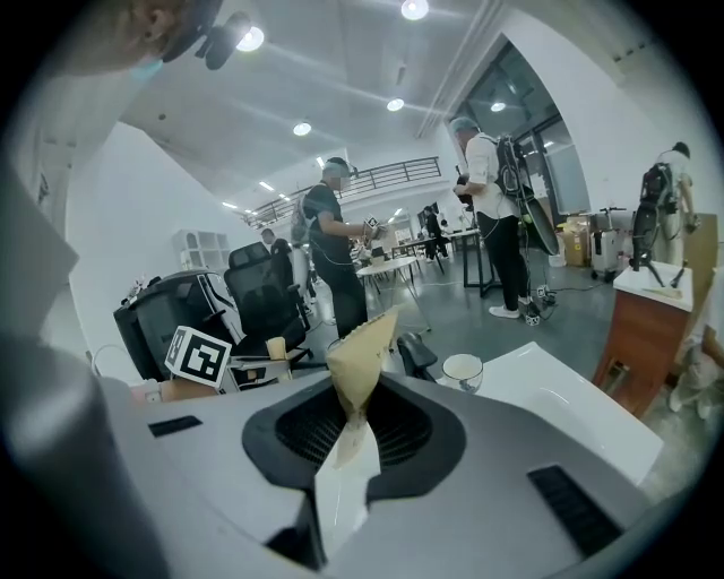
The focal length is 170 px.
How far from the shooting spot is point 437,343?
125.5 cm

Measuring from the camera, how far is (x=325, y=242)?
48.68 inches

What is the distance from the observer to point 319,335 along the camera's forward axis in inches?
79.80

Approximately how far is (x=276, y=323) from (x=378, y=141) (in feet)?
23.39

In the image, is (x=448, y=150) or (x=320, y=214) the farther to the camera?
(x=448, y=150)

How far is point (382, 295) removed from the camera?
2880mm

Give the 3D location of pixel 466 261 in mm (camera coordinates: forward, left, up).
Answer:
(2029, -1384, 328)

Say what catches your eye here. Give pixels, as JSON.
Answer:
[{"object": "creased tan paper packet", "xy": [360, 379]}]

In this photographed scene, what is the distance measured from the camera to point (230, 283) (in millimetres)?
1205

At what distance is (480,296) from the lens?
1.72 m

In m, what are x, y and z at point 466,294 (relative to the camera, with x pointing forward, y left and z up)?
(1.910, -1.296, -0.098)

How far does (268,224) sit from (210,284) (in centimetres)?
630.9

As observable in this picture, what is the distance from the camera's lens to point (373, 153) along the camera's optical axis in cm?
538.8

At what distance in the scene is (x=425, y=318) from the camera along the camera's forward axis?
1697 millimetres

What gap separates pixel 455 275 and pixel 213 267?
4020 mm

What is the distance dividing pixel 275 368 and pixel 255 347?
0.94 m

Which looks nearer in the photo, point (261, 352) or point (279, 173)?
point (261, 352)

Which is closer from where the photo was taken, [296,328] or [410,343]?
[410,343]
